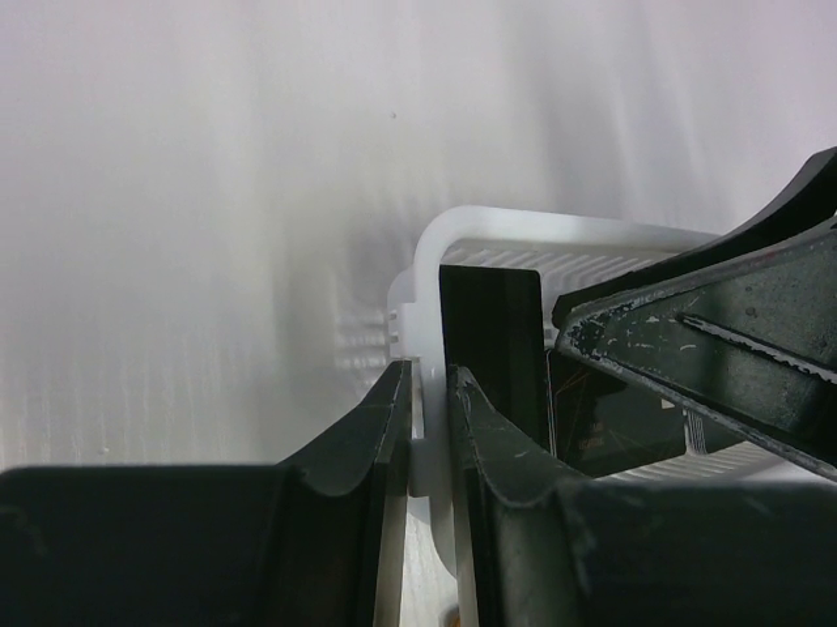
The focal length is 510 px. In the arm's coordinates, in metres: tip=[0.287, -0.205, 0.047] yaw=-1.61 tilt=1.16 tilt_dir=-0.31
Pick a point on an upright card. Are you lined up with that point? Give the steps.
Upright card: pixel (491, 340)
Spot straight below the gripper: (381, 386)
Offset right in the image ≈ 0.036 m
Offset up in the image ≈ 0.017 m
Image right, in the arm's axes = (cos(yaw), sin(yaw)) = (cos(-1.61), sin(-1.61)) = (-0.039, -0.999)
Image up, in the arm's axes = (-sin(yaw), cos(yaw)) = (0.999, -0.039)
Move = offset right × image right + offset up × image up = 0.036 × (-0.039, -0.999) + 0.017 × (0.999, -0.039) = (0.016, -0.037) m
New position = tip + move = (0.287, -0.205) + (0.016, -0.037) = (0.303, -0.242) m
Length of the move = √(0.016² + (-0.037)²) = 0.040 m
Lined up (within 0.02 m)? 0.040 ≥ 0.02, so no
